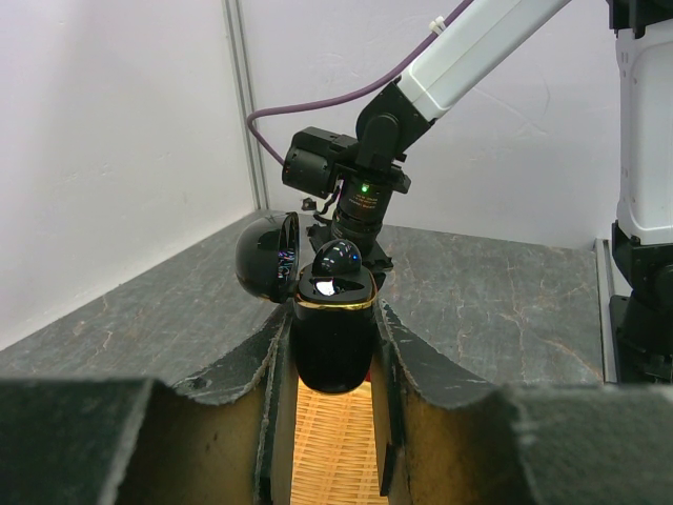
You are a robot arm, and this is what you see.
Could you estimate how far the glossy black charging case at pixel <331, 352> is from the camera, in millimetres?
Roughly 109 mm from the viewpoint.
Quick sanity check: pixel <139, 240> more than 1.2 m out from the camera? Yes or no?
No.
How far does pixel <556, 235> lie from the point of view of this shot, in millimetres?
Roughly 750 mm.
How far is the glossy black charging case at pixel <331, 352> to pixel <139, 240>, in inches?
roughly 29.2 in
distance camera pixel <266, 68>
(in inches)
Close to 34.6 in.
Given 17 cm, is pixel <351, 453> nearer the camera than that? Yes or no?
No.
